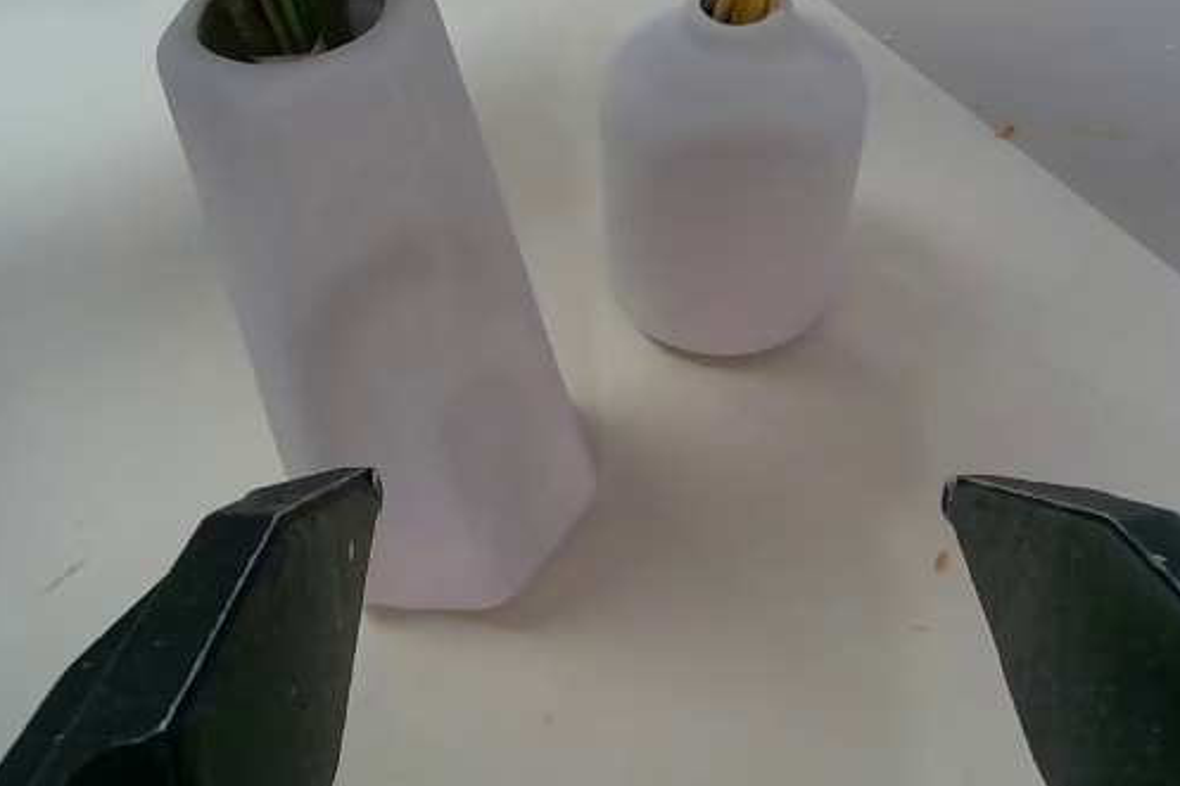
Any idea how wide the shorter rounded vase is?
6.7 cm
Find the distance between the shorter rounded vase and the camera.
23.4 cm
